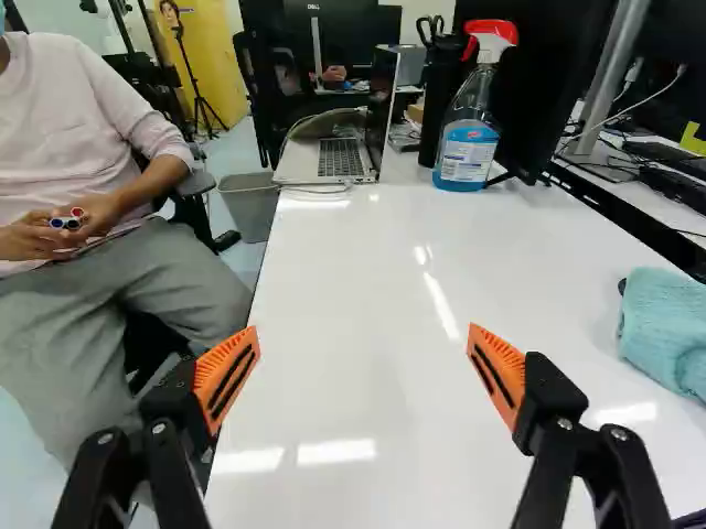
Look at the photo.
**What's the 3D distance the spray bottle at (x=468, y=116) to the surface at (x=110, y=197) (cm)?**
70.3

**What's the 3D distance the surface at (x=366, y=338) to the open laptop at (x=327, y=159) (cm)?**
51.3

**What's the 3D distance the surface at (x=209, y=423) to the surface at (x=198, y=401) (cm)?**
1.6

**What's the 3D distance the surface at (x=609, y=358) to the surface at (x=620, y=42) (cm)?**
69.8

